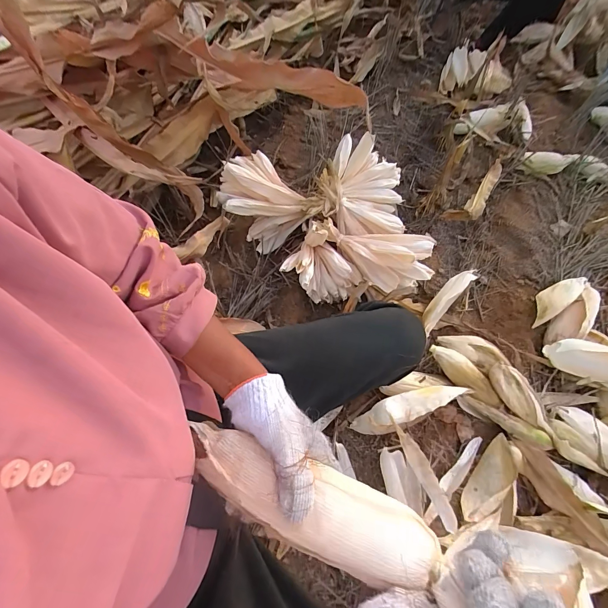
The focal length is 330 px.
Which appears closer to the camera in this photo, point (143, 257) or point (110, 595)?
point (110, 595)

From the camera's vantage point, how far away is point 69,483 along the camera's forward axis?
0.595 ft

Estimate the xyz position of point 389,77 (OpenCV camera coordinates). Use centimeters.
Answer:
(37.0, -98.1, 141.2)

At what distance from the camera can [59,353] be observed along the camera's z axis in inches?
7.09

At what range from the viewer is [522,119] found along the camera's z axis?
1.196 meters

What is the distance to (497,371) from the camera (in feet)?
2.431

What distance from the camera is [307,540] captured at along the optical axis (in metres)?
0.246

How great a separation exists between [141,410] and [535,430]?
32.75 inches

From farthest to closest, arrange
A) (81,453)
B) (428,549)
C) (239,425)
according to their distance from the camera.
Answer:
(239,425) → (428,549) → (81,453)

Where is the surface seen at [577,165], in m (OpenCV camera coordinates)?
(1.004, -0.508, 1.196)

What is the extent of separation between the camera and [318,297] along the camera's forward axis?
844 mm

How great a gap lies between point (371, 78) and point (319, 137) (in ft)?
1.473

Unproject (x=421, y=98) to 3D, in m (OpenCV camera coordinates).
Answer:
(0.461, -0.810, 1.281)

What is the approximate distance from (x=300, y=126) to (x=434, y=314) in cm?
94.2

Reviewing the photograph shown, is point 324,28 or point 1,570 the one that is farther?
point 324,28

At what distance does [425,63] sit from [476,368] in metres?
1.476

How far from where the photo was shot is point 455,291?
801 mm

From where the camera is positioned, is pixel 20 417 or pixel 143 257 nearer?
pixel 20 417

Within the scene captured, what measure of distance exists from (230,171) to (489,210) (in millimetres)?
826

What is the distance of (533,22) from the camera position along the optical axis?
1478mm

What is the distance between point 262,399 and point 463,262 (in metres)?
0.900

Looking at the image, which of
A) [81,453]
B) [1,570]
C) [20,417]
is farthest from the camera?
[81,453]

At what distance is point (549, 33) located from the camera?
1.573 meters
